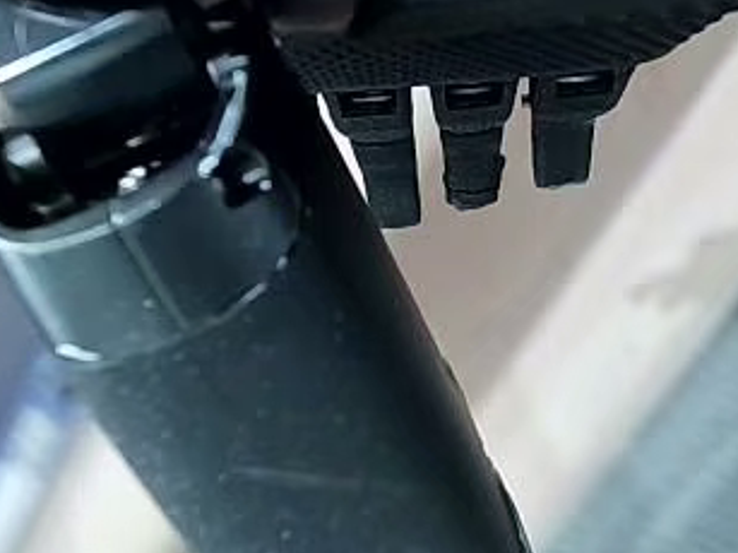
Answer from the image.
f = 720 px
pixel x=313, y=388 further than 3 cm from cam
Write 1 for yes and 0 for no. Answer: 1
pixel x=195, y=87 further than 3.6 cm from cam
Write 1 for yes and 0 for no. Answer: 1
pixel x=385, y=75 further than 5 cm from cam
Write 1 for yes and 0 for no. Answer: 1
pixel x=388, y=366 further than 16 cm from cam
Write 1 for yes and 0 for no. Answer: 0
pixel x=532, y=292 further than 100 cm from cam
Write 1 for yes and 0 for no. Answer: 0
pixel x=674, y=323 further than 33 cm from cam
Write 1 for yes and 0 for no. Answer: 1
